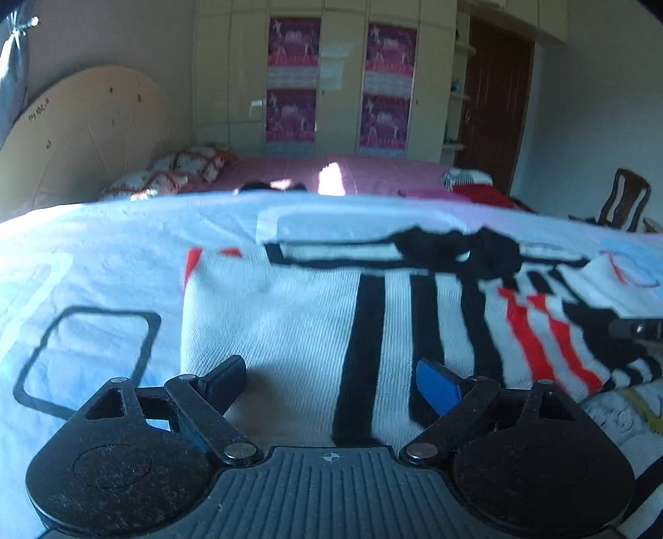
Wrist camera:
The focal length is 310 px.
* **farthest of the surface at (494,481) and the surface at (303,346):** The surface at (303,346).
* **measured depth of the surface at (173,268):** 0.240 m.
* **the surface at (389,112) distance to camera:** 2.161 m.
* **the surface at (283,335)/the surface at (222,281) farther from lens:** The surface at (222,281).
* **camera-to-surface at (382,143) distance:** 2.310 m.
